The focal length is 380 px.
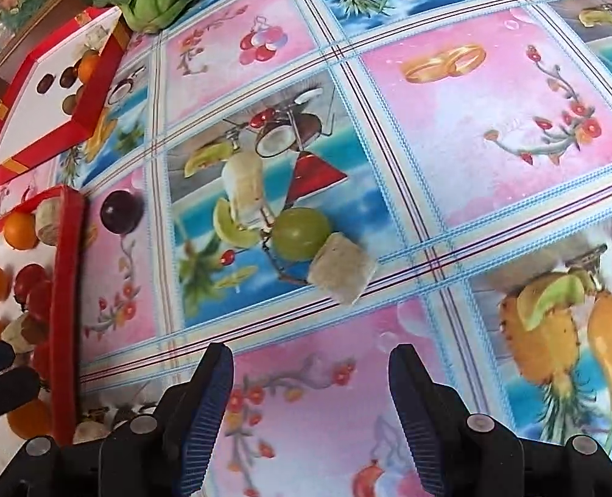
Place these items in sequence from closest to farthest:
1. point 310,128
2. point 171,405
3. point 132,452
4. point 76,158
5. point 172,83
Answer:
1. point 132,452
2. point 171,405
3. point 310,128
4. point 172,83
5. point 76,158

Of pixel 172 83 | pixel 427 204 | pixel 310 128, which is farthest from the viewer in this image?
pixel 172 83

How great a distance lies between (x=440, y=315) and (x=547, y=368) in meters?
0.05

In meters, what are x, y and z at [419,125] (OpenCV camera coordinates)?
(0.060, -0.065, 0.184)

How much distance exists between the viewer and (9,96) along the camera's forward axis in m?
0.41

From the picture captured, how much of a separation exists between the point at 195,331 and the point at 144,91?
0.738 ft

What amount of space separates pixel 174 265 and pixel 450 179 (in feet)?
0.53

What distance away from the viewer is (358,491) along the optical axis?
138 millimetres

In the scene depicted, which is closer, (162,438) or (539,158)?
(162,438)

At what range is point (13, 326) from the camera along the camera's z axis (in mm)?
215

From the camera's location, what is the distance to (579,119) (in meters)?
0.15

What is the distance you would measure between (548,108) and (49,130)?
46.3 centimetres

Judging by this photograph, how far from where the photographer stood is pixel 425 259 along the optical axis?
0.16 meters

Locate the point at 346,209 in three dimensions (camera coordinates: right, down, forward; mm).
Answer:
(20, -19, 185)

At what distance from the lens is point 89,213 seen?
264 millimetres

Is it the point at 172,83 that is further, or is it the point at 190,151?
the point at 172,83

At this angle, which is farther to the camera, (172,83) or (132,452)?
(172,83)

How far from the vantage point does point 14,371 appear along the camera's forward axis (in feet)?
0.43

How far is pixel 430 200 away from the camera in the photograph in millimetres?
171

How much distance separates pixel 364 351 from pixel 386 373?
1.4 cm

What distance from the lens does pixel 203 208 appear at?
21.8cm

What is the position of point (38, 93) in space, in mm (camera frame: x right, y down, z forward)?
(-378, -220, 396)

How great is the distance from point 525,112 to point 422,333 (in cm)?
12.8
